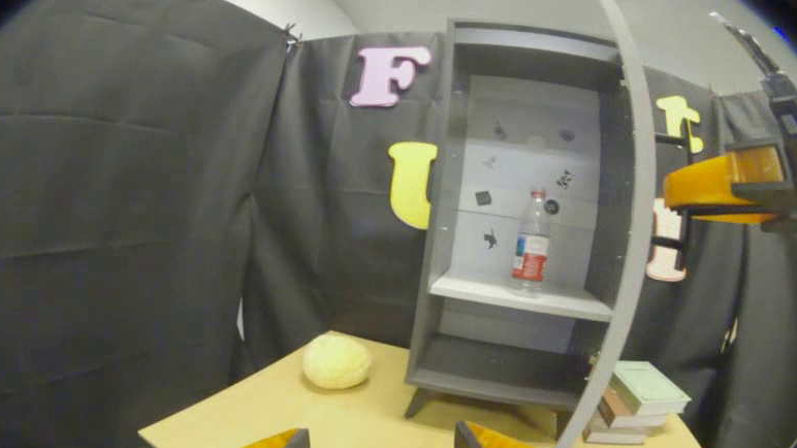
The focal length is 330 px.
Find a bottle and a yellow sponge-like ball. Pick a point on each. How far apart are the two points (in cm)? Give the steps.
Bottle: pixel (534, 229), depth ≈ 58.6 cm
Yellow sponge-like ball: pixel (337, 358), depth ≈ 77.1 cm
Gap across the image ≈ 52.5 cm
Depth gap = 77.1 - 58.6 = 18.5 cm
Distance = √(gap across the image² + depth gap²) = √(52.5² + 18.5²) = 55.7 cm
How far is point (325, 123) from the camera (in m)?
1.112
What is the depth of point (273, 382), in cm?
78.4
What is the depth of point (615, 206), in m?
0.556
